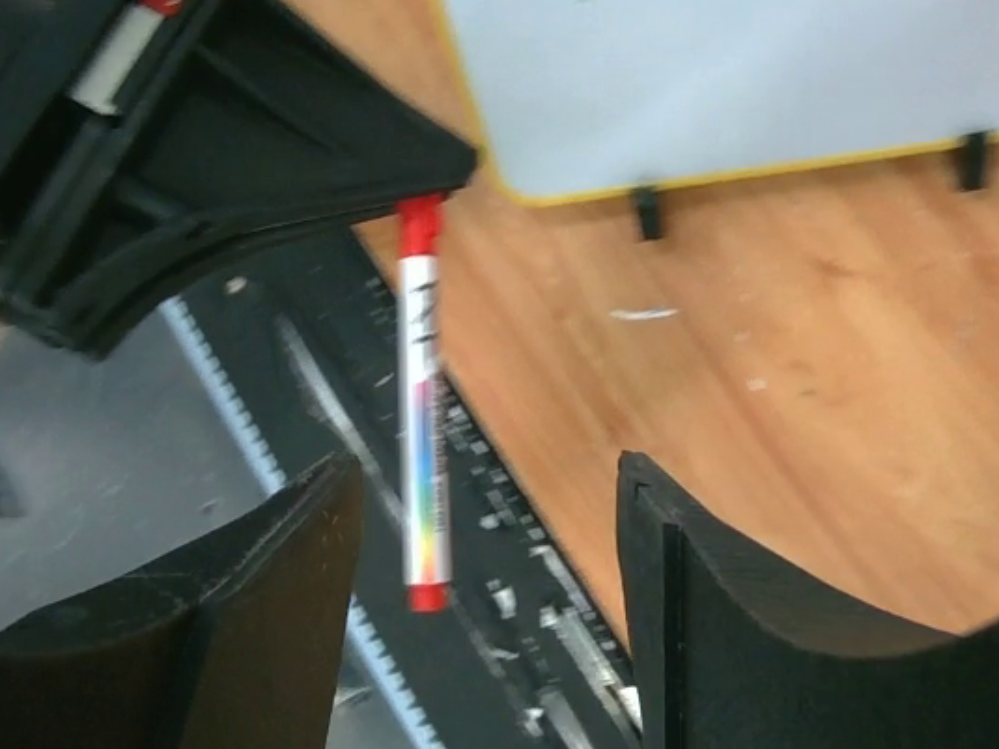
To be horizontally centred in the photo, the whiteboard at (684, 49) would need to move left.
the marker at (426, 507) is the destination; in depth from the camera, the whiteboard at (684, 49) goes closer
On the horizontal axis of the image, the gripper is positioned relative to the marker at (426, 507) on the right.
